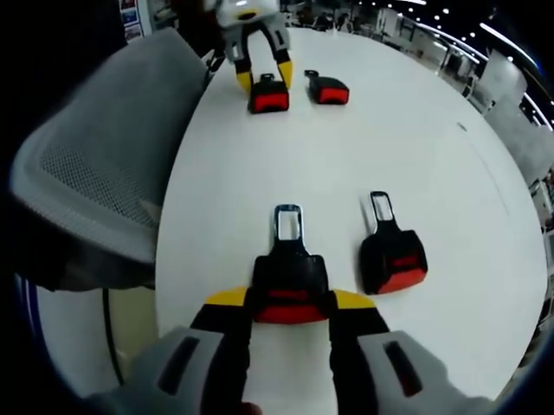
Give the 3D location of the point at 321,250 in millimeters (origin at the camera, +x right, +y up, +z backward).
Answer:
(31, -30, -142)

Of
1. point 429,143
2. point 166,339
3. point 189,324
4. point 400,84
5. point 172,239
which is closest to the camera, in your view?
point 166,339

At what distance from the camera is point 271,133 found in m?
0.206

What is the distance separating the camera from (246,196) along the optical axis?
0.166 meters

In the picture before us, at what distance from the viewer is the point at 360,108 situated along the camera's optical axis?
23.9 cm

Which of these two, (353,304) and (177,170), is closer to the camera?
(353,304)

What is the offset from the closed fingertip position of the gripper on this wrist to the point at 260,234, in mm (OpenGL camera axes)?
(-22, 43, -23)

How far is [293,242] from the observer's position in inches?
5.37

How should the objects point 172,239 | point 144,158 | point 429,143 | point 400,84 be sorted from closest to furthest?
point 172,239, point 144,158, point 429,143, point 400,84

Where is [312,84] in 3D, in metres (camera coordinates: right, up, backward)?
(0.047, 0.204, -0.238)

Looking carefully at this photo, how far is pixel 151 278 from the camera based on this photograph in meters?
0.154

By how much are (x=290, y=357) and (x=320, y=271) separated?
7.1 cm

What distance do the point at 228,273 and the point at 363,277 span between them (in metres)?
0.106

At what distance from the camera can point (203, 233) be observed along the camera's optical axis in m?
0.150

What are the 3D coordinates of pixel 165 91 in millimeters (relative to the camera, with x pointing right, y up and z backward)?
(-197, 204, -211)

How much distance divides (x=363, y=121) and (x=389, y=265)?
20.8 cm

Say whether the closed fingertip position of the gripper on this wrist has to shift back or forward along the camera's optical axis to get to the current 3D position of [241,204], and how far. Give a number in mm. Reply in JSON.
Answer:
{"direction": "forward", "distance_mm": 37}

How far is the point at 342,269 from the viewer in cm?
13.5

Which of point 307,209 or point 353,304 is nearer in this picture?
point 353,304

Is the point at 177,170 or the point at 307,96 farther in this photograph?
the point at 307,96

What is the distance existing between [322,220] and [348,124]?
0.490 feet

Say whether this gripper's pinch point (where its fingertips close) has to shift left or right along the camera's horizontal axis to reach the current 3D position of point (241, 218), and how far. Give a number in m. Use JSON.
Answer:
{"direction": "left", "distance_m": 0.039}

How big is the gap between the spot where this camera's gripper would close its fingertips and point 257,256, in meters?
0.037

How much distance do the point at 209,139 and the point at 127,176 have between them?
0.369 feet

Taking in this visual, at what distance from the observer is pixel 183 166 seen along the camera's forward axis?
0.613 feet

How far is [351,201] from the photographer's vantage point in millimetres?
162

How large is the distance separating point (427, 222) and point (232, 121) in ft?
0.883
